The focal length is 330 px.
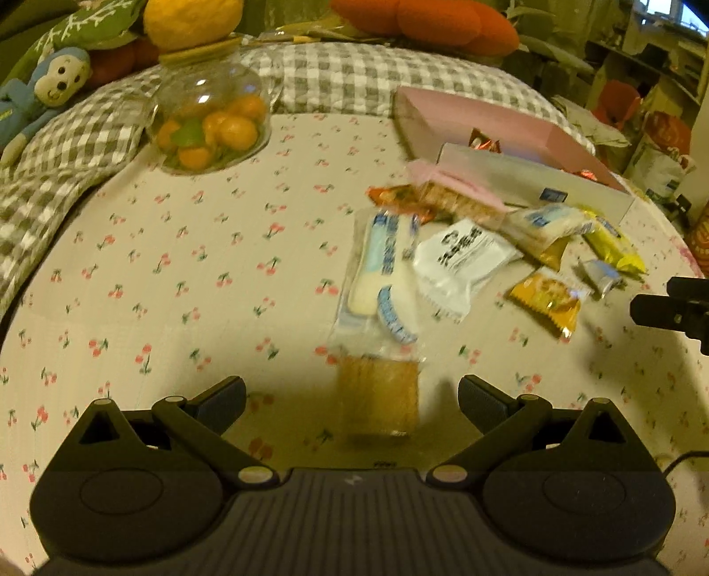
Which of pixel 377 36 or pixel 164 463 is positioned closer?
pixel 164 463

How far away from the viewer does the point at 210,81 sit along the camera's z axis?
9.39 inches

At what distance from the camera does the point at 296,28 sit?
43.9 centimetres

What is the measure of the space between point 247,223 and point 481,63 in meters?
0.562

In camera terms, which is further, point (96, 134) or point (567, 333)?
point (96, 134)

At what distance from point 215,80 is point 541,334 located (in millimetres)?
346

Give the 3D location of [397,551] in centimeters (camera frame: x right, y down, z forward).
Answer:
(0.7, 3.9, 4.0)

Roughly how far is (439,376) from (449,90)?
39.0 cm

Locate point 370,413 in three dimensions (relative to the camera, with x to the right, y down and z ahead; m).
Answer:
(0.008, 0.048, 0.136)

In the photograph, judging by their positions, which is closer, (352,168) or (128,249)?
(128,249)

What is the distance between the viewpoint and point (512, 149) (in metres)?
0.368

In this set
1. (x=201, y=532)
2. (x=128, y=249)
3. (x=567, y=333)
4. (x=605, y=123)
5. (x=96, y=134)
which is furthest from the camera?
(x=605, y=123)

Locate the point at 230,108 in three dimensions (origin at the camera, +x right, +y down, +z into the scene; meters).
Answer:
(-0.121, -0.191, 0.272)

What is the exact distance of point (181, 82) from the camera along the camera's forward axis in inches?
8.79

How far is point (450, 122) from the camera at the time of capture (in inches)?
15.14

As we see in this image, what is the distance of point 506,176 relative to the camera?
0.246m

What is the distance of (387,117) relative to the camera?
0.382 meters

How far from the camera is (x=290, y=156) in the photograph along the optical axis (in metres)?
0.304

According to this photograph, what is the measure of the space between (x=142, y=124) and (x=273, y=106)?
0.169 metres

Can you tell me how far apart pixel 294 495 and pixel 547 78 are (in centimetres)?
228.9

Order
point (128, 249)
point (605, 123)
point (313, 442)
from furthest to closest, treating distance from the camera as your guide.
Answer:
point (605, 123) > point (128, 249) > point (313, 442)

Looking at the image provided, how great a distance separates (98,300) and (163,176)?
0.162m

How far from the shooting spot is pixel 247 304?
19.3 cm
